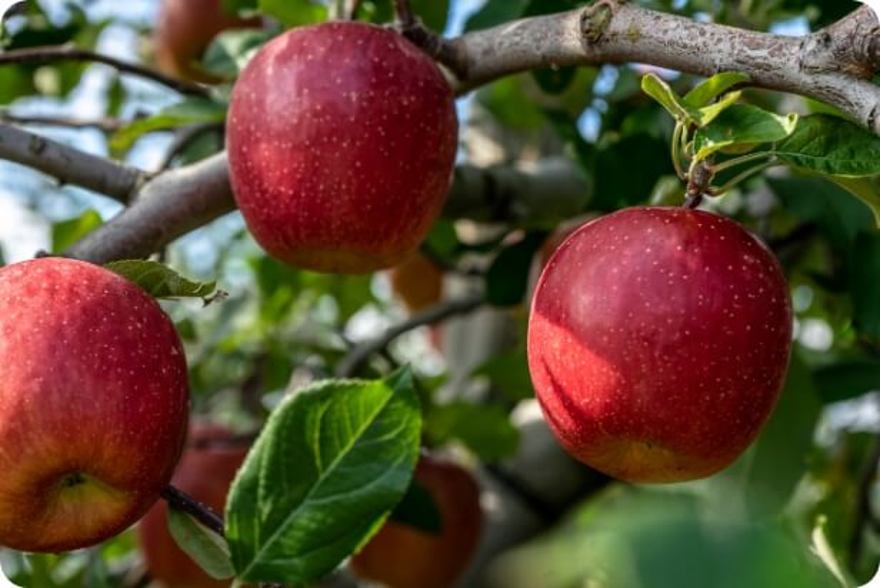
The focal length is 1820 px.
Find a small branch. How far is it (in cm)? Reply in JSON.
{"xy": [403, 328], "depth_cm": 80.8}
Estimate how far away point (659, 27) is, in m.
0.553
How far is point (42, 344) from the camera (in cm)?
51.9
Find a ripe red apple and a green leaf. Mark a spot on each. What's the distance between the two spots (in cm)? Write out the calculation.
Ripe red apple: pixel (660, 341), depth ≈ 53.3 cm
Green leaf: pixel (323, 477), depth ≈ 52.5 cm
Gap in the image plane ≈ 10.6 cm
Depth gap = 53.3 - 52.5 = 0.8 cm
Distance = √(gap in the image plane² + depth gap²) = √(10.6² + 0.8²) = 10.6 cm
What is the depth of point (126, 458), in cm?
52.3
